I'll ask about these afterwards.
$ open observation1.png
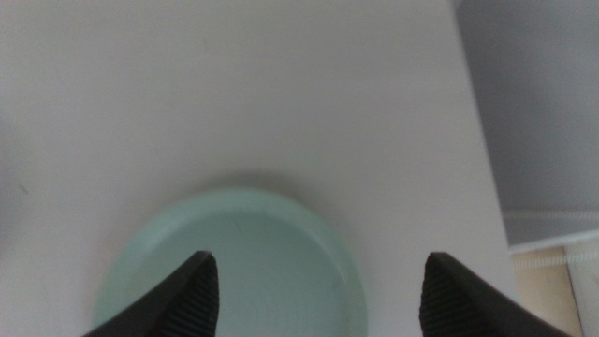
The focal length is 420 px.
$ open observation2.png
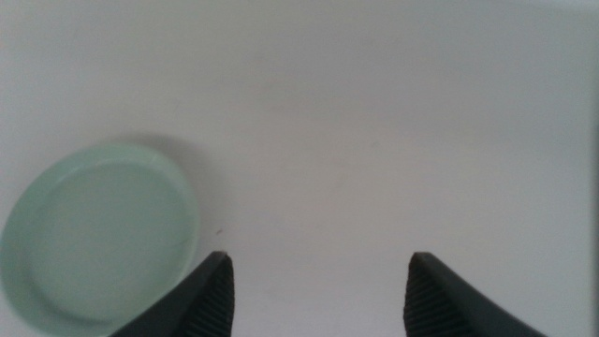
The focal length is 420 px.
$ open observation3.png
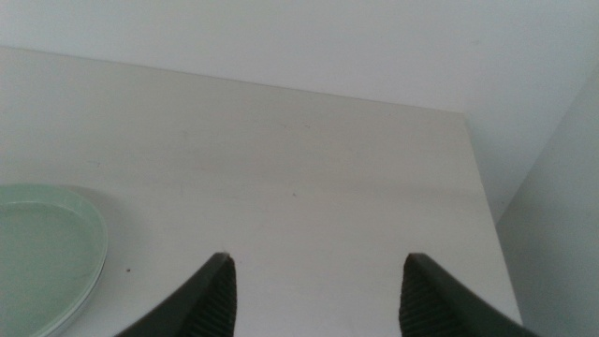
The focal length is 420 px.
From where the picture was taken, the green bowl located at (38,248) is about 0.382 m away.
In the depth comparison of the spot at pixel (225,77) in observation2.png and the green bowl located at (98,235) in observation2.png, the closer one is the green bowl located at (98,235) in observation2.png.
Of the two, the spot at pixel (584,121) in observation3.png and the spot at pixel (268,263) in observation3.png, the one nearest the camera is the spot at pixel (268,263) in observation3.png.
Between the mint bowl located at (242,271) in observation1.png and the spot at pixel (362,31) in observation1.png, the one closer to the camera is the mint bowl located at (242,271) in observation1.png.
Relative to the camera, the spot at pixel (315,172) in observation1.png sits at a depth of 0.335 m.
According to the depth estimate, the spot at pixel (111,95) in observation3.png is 0.568 m from the camera.
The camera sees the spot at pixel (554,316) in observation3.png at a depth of 0.579 m.
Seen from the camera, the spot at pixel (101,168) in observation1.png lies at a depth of 0.331 m.
